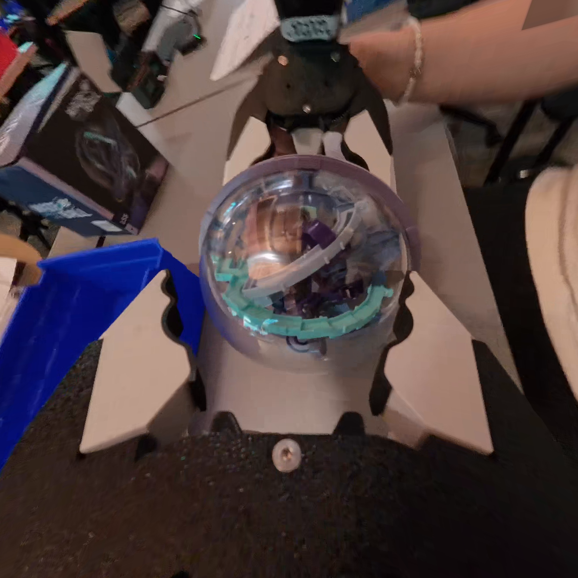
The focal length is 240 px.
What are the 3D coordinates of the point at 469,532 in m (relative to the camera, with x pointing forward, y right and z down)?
(0.041, 0.030, 0.041)

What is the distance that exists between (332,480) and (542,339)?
31.9 cm

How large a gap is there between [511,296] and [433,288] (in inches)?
4.43

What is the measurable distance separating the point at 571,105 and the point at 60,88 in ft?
2.124

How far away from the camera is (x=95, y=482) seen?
4.9 centimetres

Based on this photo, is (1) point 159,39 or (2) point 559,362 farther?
(1) point 159,39

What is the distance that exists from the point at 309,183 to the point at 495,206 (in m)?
0.312

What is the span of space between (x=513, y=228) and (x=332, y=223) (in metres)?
0.292

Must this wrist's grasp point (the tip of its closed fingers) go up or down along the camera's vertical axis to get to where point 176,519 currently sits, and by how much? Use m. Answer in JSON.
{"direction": "down", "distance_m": 0.054}

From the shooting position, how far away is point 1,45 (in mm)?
1323

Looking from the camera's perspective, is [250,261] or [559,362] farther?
[559,362]

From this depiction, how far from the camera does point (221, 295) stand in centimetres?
14.7

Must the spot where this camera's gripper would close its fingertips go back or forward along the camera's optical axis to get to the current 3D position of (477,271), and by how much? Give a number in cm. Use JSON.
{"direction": "forward", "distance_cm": 7.2}

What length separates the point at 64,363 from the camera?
0.328m

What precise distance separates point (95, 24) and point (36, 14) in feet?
2.073

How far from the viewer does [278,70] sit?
0.631 ft

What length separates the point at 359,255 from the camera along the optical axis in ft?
0.450

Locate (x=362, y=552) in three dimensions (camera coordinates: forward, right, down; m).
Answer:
(0.038, 0.012, 0.042)

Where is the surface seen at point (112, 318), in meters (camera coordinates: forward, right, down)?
(0.382, -0.278, 0.046)

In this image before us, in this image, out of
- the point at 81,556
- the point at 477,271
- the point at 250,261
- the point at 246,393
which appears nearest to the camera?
the point at 81,556

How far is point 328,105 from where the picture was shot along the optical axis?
18.9 cm

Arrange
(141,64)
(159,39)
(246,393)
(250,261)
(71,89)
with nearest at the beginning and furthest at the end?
1. (250,261)
2. (246,393)
3. (71,89)
4. (141,64)
5. (159,39)

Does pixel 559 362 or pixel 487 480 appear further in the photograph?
pixel 559 362

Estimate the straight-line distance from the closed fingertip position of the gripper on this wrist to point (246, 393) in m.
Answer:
0.175

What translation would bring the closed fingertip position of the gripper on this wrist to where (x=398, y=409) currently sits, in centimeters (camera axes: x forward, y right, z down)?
(-8.7, 2.9, 4.7)

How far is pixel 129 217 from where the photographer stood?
420mm

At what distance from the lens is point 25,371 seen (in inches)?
11.57
